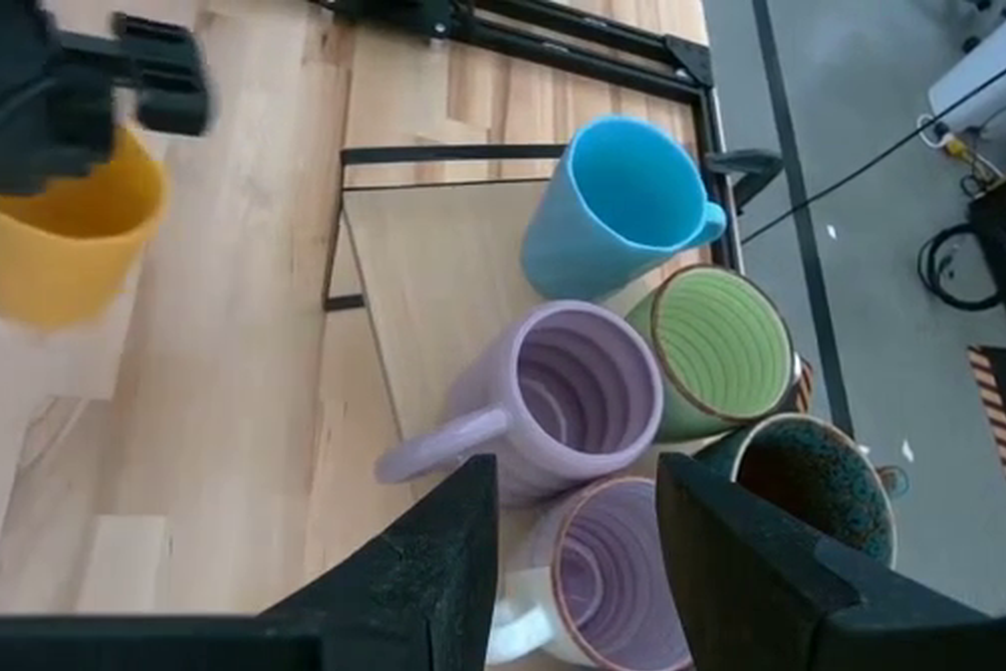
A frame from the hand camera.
distance from the ribbed purple mug at column 601, row 621 to the green mug at column 709, row 322:
173 mm
the green mug at column 709, row 322 z-depth:
354 mm
the blue mug at column 601, row 242 real width:
117 mm
